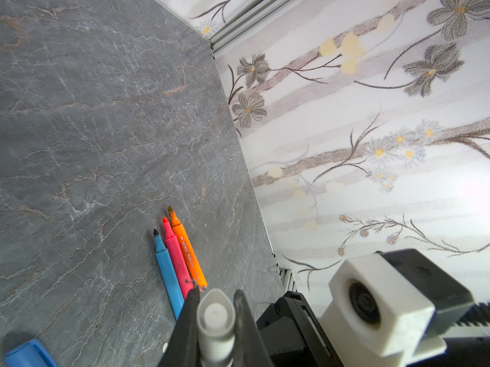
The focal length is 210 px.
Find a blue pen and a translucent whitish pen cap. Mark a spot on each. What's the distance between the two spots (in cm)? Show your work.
Blue pen: at (166, 265), depth ≈ 23.3 cm
Translucent whitish pen cap: at (215, 316), depth ≈ 6.8 cm
Difference in the image plane ≈ 7.3 cm
Depth difference = 23.3 − 6.8 = 16.5 cm
Distance = √(difference in the image plane² + depth difference²) = √(7.3² + 16.5²) = 18.0 cm
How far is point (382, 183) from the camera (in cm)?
53.2
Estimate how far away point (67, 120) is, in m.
0.195
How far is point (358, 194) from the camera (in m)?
0.560
